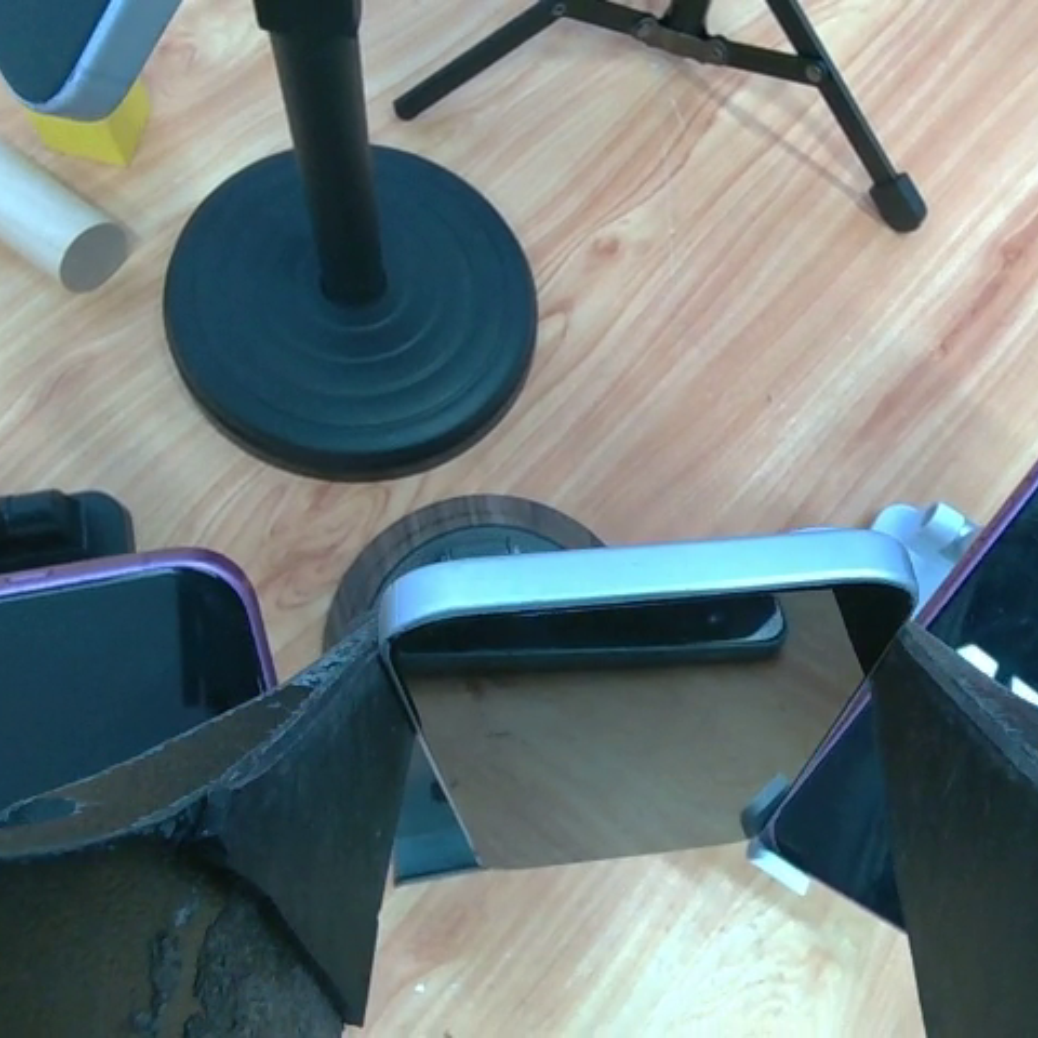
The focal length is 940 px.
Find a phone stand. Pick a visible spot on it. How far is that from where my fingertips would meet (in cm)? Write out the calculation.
Where the fingertips would meet: at (650, 637), depth ≈ 14.9 cm
Phone stand: at (353, 312), depth ≈ 27.9 cm
Ahead = object depth − fingertip depth = 27.9 − 14.9 = 13.0 cm
Right of the fingertips ≈ -9.0 cm
Down from the fingertips ≈ -8.2 cm
Total distance = √(ahead² + right² + down²) = √(13.0² + (-9.0)² + (-8.2)²) = 17.8 cm
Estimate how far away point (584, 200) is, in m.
0.330
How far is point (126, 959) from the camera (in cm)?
6.4
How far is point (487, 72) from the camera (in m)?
0.336
